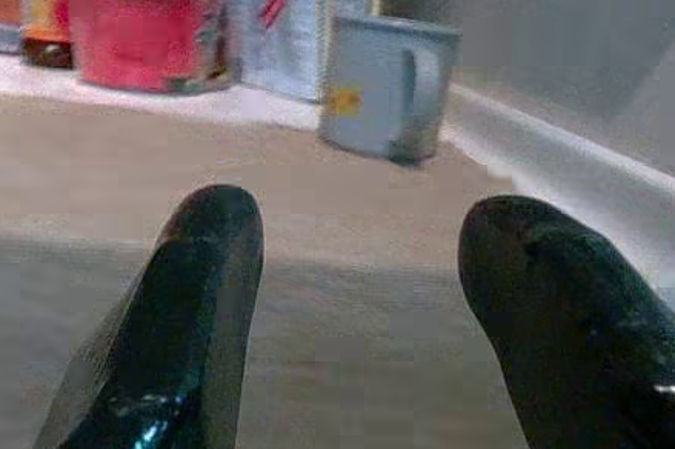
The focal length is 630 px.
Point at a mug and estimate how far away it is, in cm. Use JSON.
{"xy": [388, 77], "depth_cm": 35.5}
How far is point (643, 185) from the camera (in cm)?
26.4
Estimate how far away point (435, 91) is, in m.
0.362
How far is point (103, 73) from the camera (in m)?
0.479
